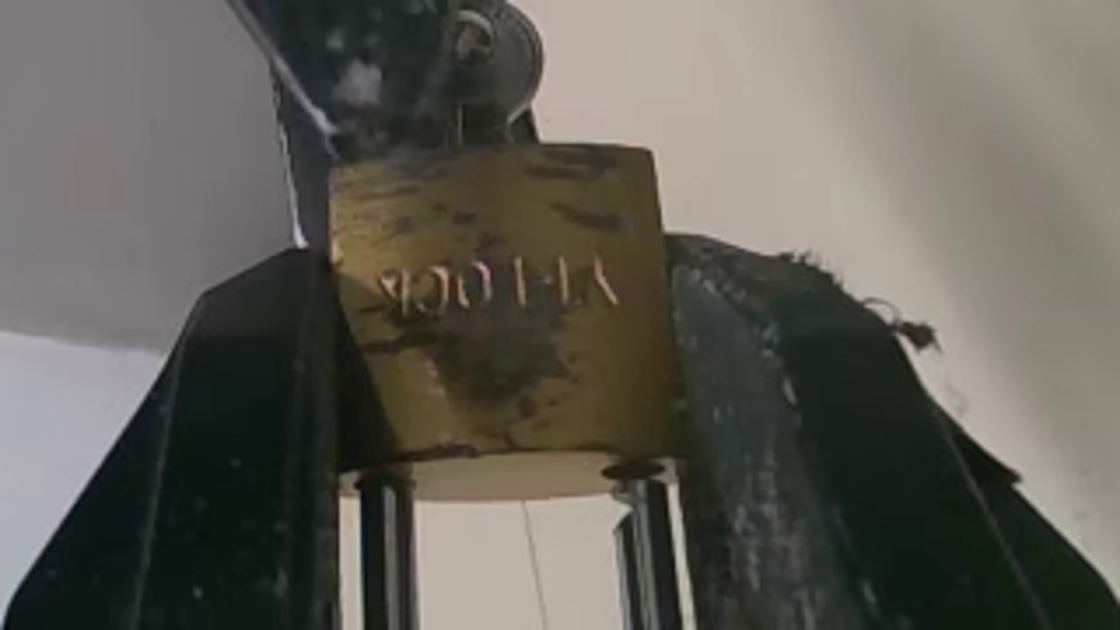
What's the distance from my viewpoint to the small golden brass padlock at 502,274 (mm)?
roughly 92 mm

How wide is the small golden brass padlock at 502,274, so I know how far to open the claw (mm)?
roughly 21 mm

